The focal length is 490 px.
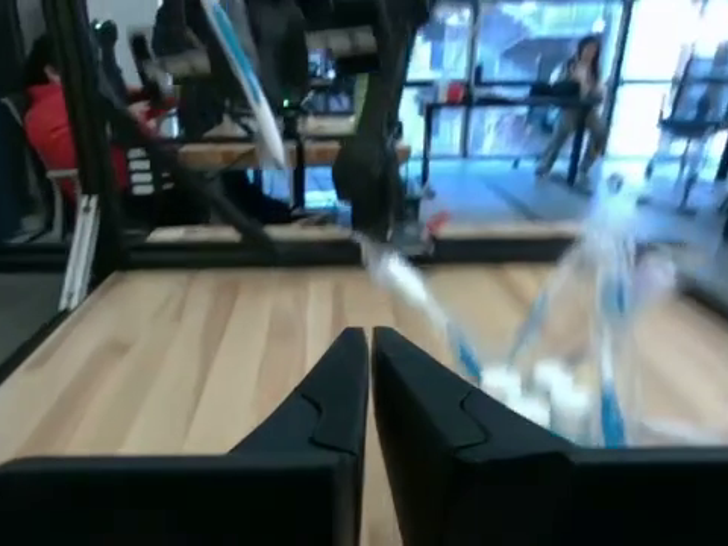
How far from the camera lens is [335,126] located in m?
1.81

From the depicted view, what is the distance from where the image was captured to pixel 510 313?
56.7cm

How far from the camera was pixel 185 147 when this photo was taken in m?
1.60

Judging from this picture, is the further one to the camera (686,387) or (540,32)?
(540,32)

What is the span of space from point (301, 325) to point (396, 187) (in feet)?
0.76

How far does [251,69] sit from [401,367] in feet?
0.85

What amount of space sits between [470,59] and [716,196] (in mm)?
2193

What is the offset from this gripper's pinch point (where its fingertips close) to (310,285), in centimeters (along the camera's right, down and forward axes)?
(-7.2, -0.1, 51.6)

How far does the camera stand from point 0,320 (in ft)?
1.73

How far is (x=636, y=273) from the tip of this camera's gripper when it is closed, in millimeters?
199

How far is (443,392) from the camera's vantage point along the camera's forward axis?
0.07 m

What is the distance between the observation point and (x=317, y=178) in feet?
5.43

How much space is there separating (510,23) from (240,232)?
4534 millimetres

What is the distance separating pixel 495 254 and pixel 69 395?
1.771 ft

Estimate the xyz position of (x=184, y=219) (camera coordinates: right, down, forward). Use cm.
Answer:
(-65.6, -19.7, 175.4)

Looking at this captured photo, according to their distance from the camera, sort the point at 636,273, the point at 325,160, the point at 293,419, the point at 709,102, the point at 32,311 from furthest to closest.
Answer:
the point at 709,102
the point at 325,160
the point at 32,311
the point at 636,273
the point at 293,419

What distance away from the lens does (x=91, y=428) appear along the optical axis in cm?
37.3

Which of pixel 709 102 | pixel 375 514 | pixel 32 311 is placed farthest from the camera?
pixel 709 102

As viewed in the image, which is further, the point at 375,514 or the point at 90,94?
the point at 90,94

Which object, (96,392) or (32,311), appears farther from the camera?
(32,311)

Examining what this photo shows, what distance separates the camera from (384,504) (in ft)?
1.06

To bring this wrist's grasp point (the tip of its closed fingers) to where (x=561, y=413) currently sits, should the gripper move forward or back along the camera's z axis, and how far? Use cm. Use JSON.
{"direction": "forward", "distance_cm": 15.6}

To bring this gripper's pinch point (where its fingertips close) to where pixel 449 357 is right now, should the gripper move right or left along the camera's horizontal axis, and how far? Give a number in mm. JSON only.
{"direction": "right", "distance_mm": 78}

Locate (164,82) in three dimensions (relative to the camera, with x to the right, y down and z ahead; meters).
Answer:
(-0.148, -0.142, 0.355)

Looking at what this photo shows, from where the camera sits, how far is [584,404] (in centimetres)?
26.8

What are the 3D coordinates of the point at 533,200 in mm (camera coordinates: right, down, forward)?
(1293, -557, 3891)
